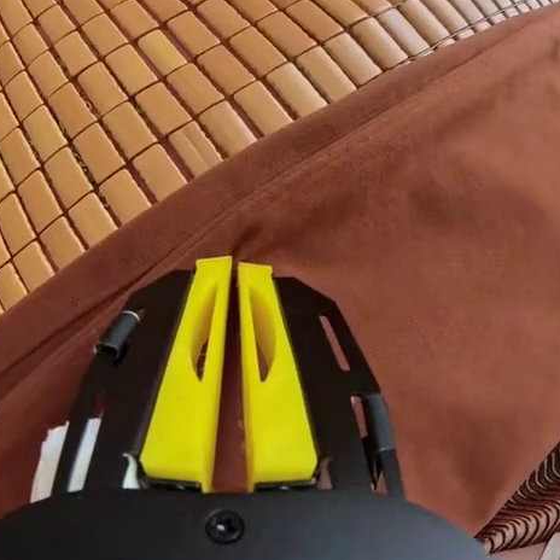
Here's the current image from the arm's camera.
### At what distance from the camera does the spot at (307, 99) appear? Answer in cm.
I'd say 19.8 centimeters.

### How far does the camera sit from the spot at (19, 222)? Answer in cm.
I'd say 18.5 centimeters.

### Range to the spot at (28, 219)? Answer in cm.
The spot at (28, 219) sits about 18.5 centimeters away.

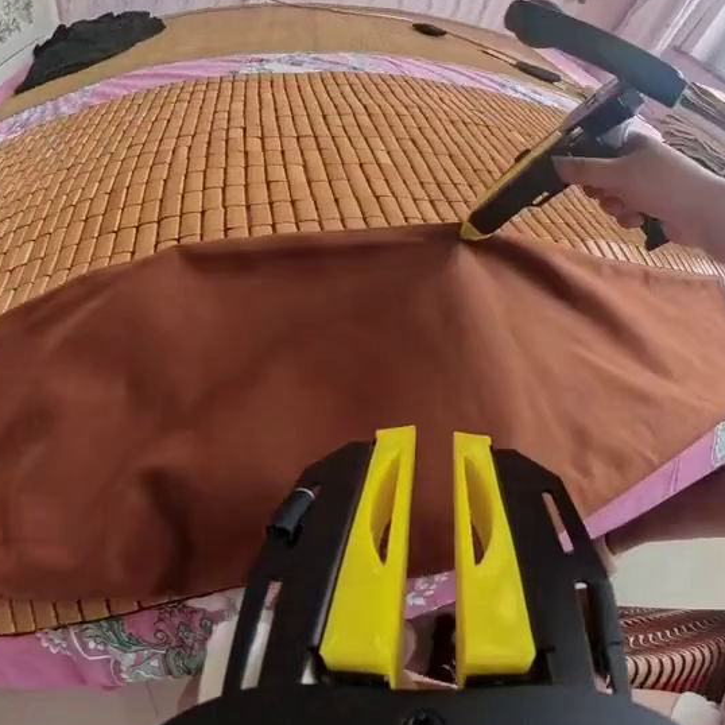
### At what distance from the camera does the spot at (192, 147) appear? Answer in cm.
I'd say 49.5 centimeters.

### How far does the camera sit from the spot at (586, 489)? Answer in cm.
I'd say 27.3 centimeters.

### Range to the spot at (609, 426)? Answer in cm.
The spot at (609, 426) sits about 30.4 centimeters away.

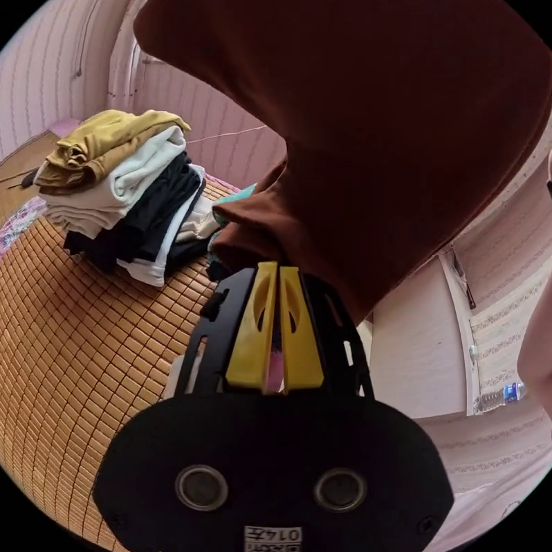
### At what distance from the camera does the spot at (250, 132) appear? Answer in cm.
I'd say 99.3 centimeters.

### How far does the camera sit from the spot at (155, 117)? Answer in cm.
I'd say 25.3 centimeters.

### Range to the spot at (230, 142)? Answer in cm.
The spot at (230, 142) sits about 106.3 centimeters away.

